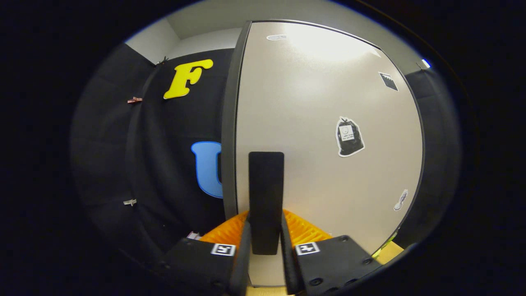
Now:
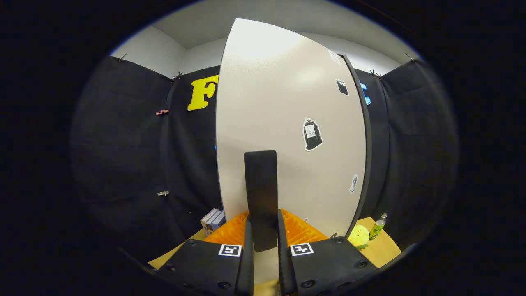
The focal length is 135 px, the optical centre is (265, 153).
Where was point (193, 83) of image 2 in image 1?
[177, 67]
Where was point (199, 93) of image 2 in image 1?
[181, 79]
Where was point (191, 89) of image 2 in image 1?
[172, 74]
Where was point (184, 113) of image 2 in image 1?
[159, 102]
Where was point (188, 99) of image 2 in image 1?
[166, 85]
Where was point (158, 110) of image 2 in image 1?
[130, 98]
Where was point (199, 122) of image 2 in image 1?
[173, 114]
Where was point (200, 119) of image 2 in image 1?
[176, 110]
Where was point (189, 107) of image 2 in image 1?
[165, 95]
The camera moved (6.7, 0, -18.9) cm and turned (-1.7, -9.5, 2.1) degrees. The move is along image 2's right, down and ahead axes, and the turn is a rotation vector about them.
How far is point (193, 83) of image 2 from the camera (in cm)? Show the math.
Match in image 1: (177, 67)
Lens distortion: too large to triangulate
Estimated depth ≈ 82.7 cm
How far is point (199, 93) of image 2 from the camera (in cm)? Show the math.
Match in image 1: (181, 79)
Lens distortion: too large to triangulate
Estimated depth ≈ 82.7 cm
